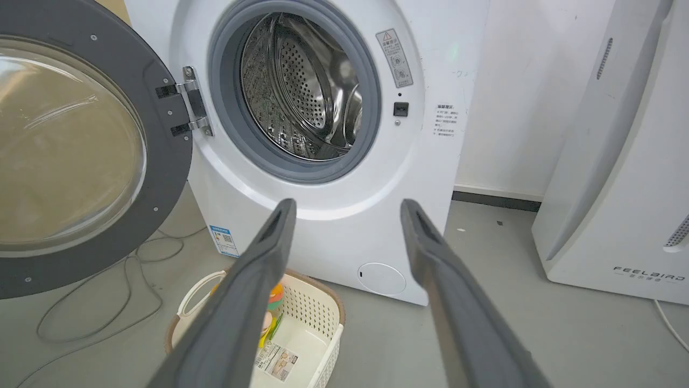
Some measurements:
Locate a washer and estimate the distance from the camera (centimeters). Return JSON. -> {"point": [347, 207], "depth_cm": 55.2}
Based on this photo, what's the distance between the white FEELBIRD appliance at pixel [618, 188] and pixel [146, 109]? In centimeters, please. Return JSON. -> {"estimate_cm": 89.5}
